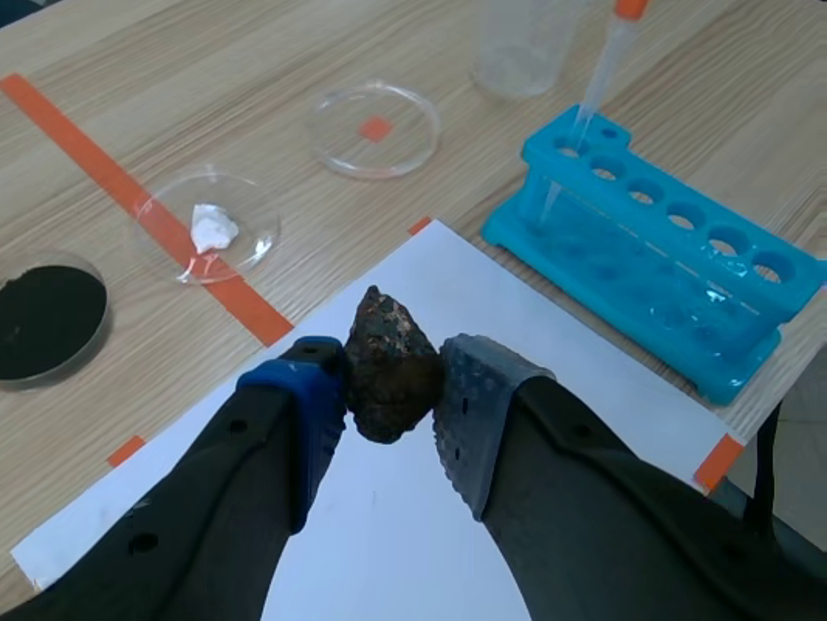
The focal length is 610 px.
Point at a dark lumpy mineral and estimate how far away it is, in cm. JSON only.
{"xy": [395, 384], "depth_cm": 13.8}
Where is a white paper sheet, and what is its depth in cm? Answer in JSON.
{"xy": [395, 598], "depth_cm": 26.9}
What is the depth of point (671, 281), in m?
0.318
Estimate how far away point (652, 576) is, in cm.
8.0
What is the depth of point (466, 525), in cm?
28.5
